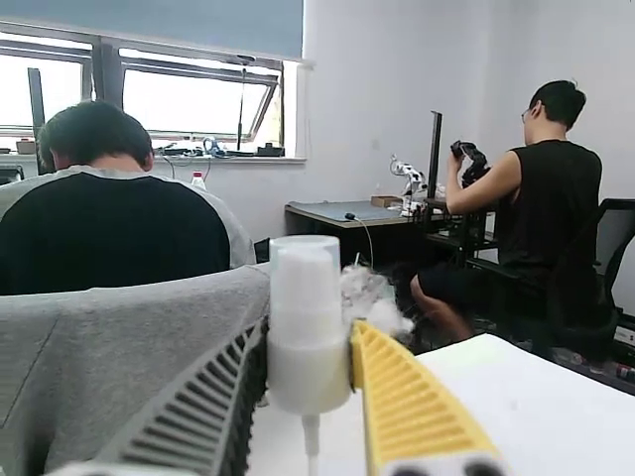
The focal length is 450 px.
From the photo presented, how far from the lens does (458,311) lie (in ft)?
6.171

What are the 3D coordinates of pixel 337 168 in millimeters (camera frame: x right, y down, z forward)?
(114, -410, 2561)

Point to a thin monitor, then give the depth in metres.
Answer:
[434,153], 2.201 metres

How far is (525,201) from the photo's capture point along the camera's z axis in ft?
5.331

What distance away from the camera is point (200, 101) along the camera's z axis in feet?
7.236

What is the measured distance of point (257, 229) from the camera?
2.364 m

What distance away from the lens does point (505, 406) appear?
0.567 meters

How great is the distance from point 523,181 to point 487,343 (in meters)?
1.049

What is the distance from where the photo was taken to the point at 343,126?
2.535m

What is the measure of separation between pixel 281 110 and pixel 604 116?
1.695m

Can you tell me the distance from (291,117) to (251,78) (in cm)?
27.7

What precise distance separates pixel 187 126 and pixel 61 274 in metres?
1.740

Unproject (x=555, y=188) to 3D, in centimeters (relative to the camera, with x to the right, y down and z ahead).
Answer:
(82.2, -17.6, 155.8)

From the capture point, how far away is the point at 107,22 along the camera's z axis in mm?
1820

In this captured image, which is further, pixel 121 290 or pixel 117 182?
pixel 117 182

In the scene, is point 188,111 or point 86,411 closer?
point 86,411

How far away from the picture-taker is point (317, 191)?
252.0 centimetres

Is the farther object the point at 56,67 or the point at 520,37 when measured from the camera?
the point at 520,37
